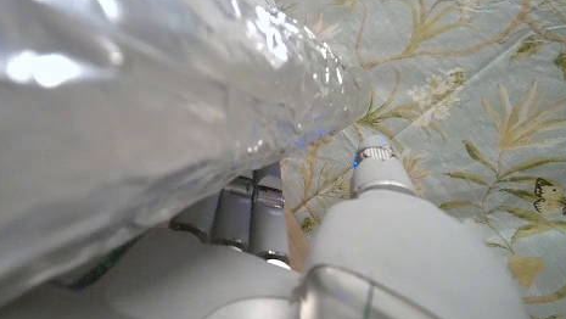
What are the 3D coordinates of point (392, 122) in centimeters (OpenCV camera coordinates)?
(19.4, -5.9, 52.4)

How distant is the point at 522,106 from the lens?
0.472 m

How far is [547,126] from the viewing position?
46.1 cm

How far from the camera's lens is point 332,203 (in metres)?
0.542

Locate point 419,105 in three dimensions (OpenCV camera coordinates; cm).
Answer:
(23.3, -8.4, 51.4)

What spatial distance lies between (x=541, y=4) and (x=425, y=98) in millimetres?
188

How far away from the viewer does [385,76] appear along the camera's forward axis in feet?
1.761

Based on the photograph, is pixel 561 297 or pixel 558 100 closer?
pixel 561 297

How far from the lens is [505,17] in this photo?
1.611ft

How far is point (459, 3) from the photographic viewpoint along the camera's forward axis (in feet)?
1.680

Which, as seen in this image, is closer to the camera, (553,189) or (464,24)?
(553,189)

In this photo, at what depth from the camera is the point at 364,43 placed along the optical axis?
1.820 feet

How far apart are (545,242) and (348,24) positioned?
458 mm

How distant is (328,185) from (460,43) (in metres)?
0.307

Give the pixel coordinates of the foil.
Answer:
[77, 115]

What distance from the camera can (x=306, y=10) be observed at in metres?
0.607

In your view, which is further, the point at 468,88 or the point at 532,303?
the point at 468,88

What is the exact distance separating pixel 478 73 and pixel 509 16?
0.086m
